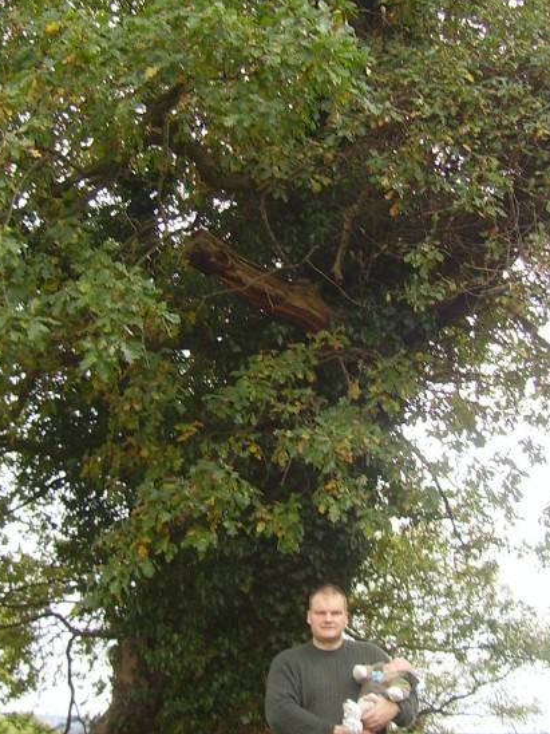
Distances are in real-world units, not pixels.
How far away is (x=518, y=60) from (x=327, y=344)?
2.91 metres

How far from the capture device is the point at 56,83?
735cm

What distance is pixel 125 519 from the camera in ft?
32.4

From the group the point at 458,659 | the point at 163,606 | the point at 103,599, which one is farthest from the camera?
the point at 458,659

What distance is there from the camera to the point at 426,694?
1308 cm

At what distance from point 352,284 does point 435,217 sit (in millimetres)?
1407

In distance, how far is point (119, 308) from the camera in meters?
7.15

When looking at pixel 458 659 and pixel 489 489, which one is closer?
pixel 489 489

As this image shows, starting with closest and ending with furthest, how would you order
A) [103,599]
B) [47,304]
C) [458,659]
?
[47,304] → [103,599] → [458,659]

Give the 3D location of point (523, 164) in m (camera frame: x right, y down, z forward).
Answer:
(2.14, -1.74, 9.40)

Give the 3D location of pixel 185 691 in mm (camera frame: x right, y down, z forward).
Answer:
(-800, 2898, 9965)

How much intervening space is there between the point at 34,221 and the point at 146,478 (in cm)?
211

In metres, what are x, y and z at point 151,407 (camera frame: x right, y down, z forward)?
(-0.96, 0.31, 8.60)

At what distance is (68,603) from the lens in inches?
509

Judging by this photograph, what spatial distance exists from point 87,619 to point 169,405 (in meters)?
3.24

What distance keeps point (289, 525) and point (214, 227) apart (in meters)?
3.33

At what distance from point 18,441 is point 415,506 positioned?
422cm

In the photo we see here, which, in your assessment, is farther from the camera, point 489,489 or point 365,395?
point 489,489

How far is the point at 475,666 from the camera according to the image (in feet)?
44.5

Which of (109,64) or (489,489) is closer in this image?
(109,64)

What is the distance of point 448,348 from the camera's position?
35.6 feet

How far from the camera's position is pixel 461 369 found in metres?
11.1

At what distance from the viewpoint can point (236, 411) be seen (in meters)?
8.60
